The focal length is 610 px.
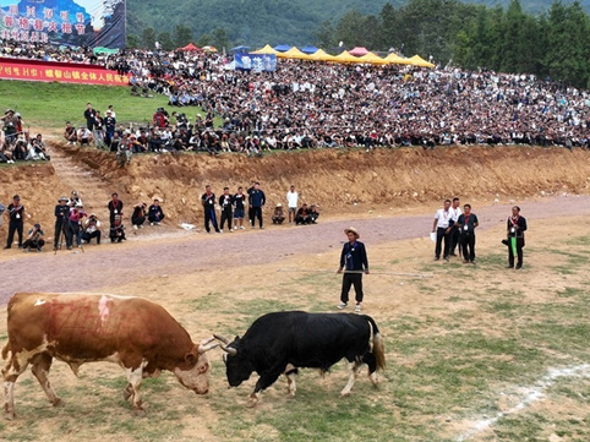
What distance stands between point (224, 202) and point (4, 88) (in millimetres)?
21876

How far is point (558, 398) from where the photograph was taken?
377 inches

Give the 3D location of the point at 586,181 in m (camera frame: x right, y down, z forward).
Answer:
(21.29, -2.89, 45.46)

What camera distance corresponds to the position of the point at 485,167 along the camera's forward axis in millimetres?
40650

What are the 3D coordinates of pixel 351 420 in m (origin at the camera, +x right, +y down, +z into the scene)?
(0.80, 2.81, 8.68)

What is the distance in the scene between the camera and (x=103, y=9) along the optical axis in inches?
2171

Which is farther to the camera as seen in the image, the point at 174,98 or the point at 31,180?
the point at 174,98

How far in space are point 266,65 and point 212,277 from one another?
34640 mm

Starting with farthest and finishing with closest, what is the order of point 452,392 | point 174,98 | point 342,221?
point 174,98, point 342,221, point 452,392

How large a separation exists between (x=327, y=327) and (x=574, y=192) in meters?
40.0

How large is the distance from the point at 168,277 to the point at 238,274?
1969 millimetres

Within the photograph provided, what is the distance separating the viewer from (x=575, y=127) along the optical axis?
5041 cm

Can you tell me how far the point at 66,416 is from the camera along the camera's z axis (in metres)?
8.59

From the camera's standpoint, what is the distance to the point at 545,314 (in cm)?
1399

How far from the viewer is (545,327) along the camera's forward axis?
42.7 ft

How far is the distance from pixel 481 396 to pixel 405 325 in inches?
138

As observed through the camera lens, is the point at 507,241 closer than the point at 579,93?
Yes

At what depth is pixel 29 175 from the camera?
24181 mm

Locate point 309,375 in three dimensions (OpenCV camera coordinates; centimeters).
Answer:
(24, 265, 1054)

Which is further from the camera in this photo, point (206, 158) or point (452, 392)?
point (206, 158)

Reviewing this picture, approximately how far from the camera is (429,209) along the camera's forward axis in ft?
112

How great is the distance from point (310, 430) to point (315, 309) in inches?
218

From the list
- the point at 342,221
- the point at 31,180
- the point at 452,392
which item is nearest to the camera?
the point at 452,392
